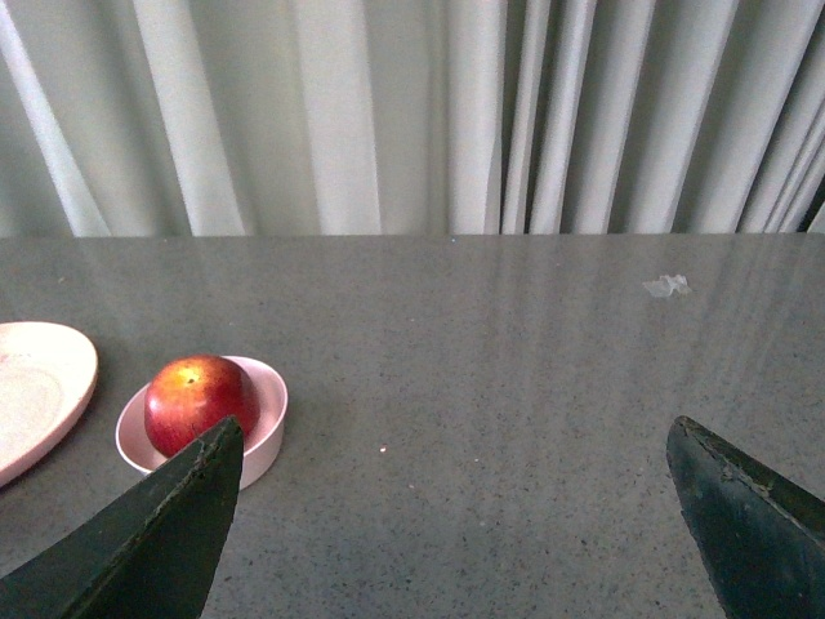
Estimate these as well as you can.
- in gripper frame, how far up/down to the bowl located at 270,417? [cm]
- down 19.8 cm
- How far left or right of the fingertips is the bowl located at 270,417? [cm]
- left 12.0 cm
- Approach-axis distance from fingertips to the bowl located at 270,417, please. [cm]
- 23.0 cm
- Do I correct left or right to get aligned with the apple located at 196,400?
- left
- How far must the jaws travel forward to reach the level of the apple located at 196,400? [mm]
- 193 mm
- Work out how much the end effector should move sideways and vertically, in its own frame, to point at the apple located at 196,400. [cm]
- left 15.4 cm, down 15.2 cm
